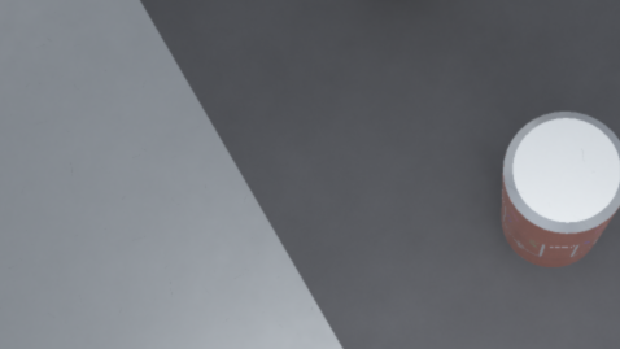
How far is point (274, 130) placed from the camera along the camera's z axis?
24.11 inches

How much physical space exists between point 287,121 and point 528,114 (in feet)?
0.449

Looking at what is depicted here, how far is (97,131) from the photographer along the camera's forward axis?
127.1cm

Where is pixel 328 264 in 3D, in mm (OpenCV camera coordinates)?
(10, 49, 592)

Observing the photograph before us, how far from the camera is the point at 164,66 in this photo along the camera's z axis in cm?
127.3

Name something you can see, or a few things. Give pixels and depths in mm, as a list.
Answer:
- can (560, 187): 445 mm

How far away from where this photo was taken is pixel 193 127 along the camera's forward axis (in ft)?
4.106

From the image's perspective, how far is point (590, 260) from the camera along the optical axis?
568 millimetres

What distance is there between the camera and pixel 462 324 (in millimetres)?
573

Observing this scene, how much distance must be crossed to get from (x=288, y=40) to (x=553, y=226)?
0.766ft

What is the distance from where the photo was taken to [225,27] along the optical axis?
2.067 ft

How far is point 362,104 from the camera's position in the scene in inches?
23.88

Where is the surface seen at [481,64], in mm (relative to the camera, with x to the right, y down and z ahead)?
(98, -63, 599)

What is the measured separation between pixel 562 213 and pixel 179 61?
10.81 inches
